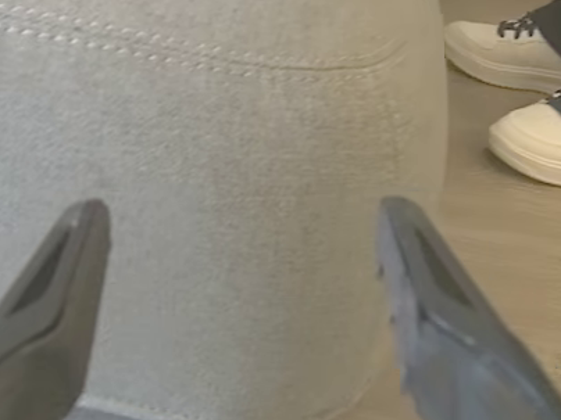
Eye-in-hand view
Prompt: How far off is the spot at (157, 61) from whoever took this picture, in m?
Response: 0.277m

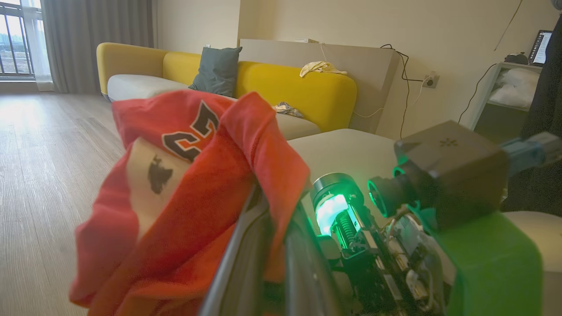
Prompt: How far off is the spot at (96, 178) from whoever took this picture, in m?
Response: 1.046m

